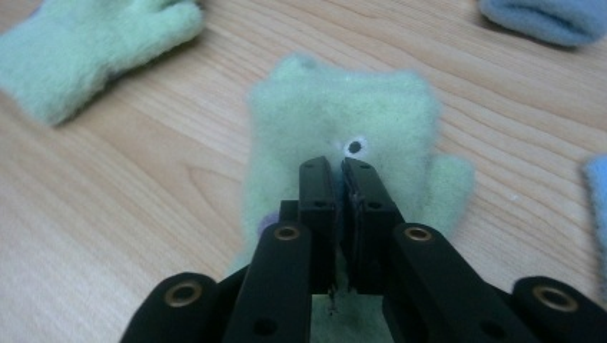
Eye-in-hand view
Point (375, 65) appears at a camera distance of 6.1 inches.
Looking through the camera, point (181, 40) is about 5.9 inches away.
Point (129, 312) sits 4.0 inches from the camera.
